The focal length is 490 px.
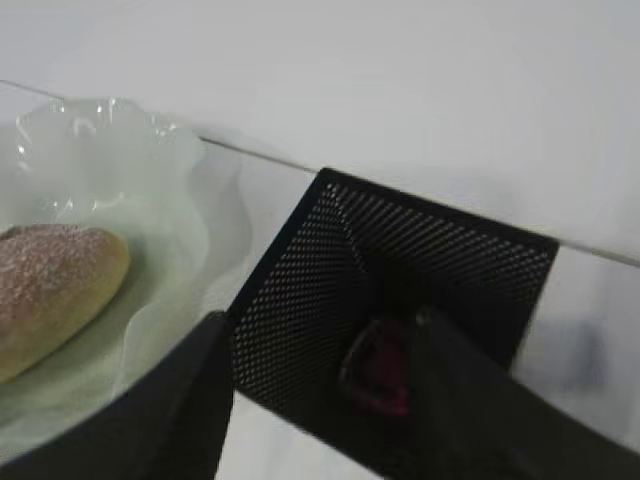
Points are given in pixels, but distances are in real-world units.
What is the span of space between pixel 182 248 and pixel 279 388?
134 millimetres

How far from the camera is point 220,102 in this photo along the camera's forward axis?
1.179ft

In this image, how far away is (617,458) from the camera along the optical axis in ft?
0.204

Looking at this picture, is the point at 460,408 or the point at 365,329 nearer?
the point at 460,408

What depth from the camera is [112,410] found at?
77mm

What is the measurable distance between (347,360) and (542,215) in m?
0.121

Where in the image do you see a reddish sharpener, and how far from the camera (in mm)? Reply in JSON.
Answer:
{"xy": [380, 369], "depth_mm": 207}

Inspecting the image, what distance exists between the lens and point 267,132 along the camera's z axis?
0.330 meters

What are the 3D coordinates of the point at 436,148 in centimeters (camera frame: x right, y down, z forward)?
(6.7, -4.2, 28.5)

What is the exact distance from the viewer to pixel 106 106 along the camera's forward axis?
30.3cm

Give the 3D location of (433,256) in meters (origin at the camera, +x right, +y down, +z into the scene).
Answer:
(0.037, 0.012, 0.160)

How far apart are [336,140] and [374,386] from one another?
0.159 meters

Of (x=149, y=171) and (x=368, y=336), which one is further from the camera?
(x=149, y=171)

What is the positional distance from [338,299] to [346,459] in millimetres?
71

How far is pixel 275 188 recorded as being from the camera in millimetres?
300

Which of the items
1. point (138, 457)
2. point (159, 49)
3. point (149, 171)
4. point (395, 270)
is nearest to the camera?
point (138, 457)

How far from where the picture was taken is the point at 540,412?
75mm

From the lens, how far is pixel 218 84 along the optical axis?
1.219ft
